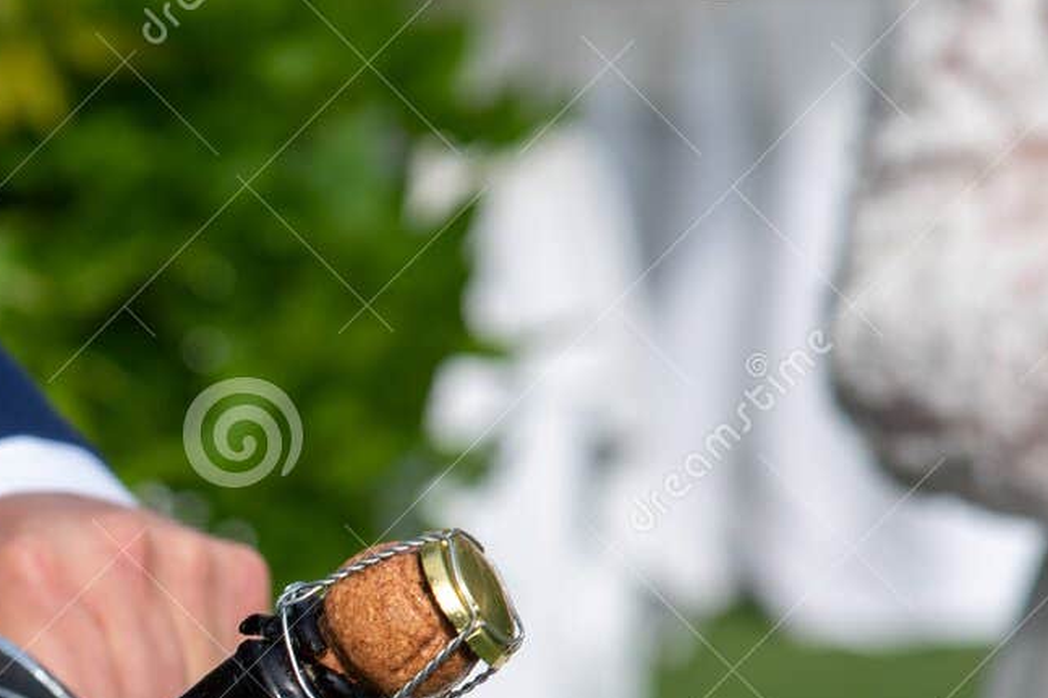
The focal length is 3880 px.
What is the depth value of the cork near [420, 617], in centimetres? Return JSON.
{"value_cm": 79.6}

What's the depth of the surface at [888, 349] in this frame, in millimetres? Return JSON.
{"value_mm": 1481}

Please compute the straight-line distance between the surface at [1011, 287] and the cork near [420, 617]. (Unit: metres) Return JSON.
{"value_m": 0.725}

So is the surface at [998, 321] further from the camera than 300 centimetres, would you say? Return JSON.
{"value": false}

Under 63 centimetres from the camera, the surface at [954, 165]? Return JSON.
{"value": false}

